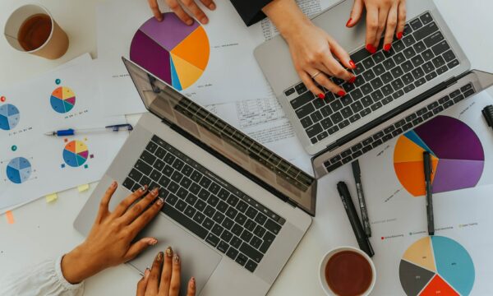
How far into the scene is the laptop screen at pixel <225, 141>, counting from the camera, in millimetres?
997 mm.
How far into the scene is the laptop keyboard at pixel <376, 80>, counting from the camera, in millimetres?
996 mm.
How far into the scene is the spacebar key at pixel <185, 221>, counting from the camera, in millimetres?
1032 mm.
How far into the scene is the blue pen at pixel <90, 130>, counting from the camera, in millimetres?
1091 mm.
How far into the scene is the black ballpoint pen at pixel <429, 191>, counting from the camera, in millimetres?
1011 mm.
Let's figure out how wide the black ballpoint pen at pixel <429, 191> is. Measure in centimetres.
Looks like 0.8 cm.
